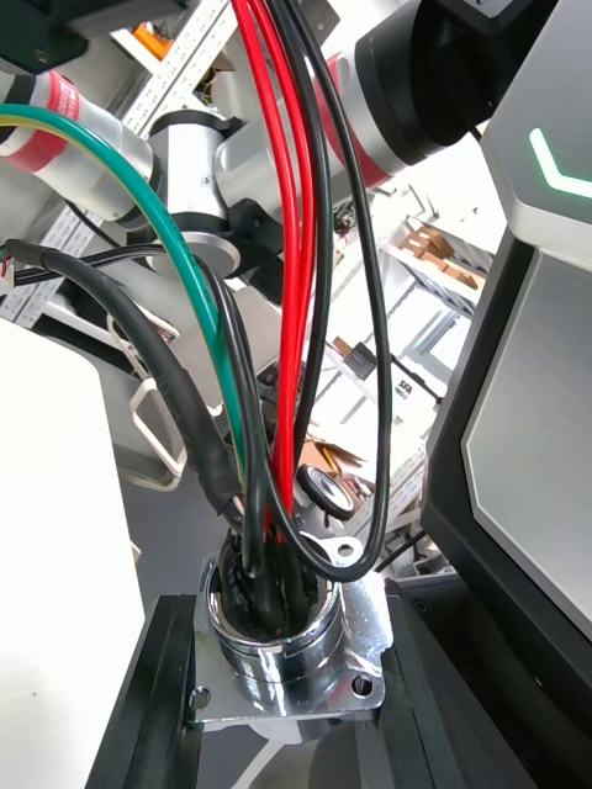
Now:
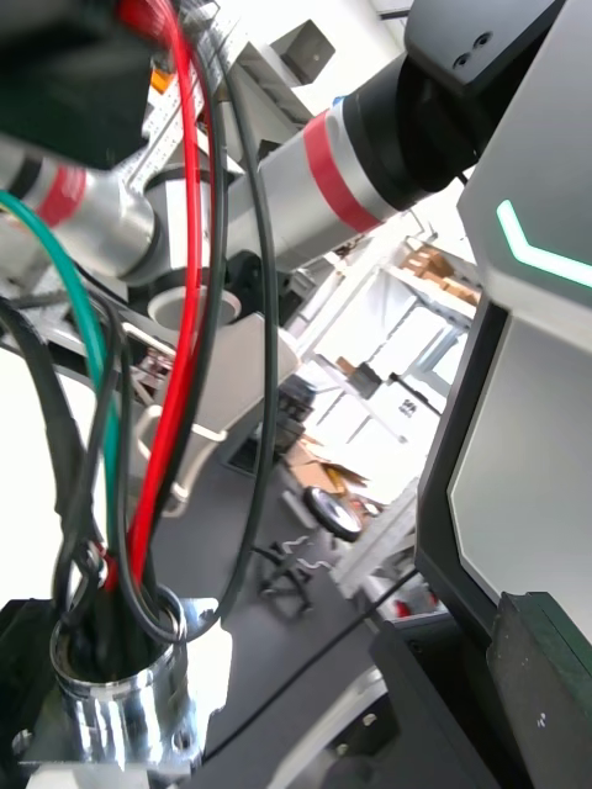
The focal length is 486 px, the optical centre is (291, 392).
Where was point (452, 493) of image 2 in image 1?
[467, 443]
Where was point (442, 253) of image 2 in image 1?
[442, 234]
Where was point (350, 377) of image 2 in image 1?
[347, 358]
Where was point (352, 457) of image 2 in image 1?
[346, 438]
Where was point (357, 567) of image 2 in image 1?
hidden
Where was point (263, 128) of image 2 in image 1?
hidden
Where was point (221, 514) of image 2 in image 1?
hidden
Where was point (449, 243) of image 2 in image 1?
[450, 224]
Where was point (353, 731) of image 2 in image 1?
hidden
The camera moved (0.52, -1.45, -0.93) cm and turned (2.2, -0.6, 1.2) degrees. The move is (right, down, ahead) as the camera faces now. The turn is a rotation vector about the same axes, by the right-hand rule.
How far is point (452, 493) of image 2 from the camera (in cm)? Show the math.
Match in image 1: (467, 443)
Lens distortion: small
With the camera's turn undone = (467, 443) rotated by (-2.2, 0.6, -1.2) degrees = (475, 458)
Disparity in y = 458 - 493 = -35 px
Pixels from centre = 458 - 392 = 66 px
Depth = (focal length · move down - pixels from centre · move ahead) / disparity = (486 · (-1.45) - 66 · (-0.93)) / (-35) = (-704.7 - (-61.38)) / (-35) = -643.32 / (-35) = 18.4 cm
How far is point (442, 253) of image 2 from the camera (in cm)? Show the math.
Match in image 1: (442, 234)
Lens distortion: small
With the camera's turn undone = (442, 234) rotated by (-2.2, 0.6, -1.2) degrees = (443, 251)
Disparity in y = 251 - 253 = -2 px, too small to triangulate
Estimated depth ≈ 343.8 cm
